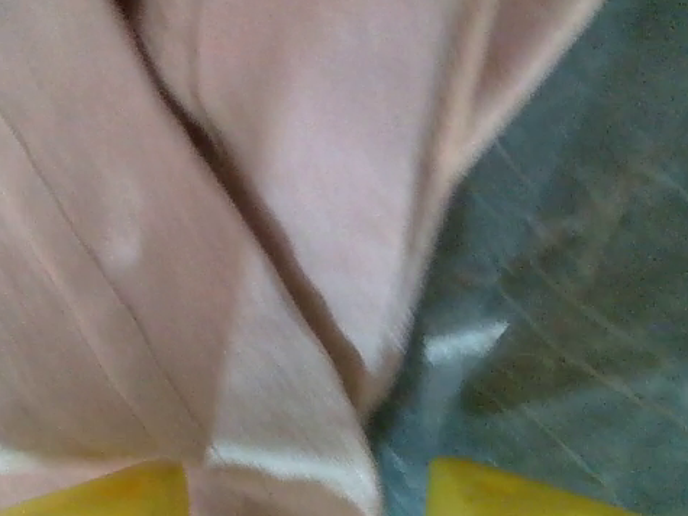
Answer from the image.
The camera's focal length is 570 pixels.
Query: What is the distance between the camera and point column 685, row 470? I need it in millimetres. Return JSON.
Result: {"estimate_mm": 83}
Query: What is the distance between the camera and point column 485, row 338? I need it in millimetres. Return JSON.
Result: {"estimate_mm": 84}
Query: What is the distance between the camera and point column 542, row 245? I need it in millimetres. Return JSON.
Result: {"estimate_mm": 75}
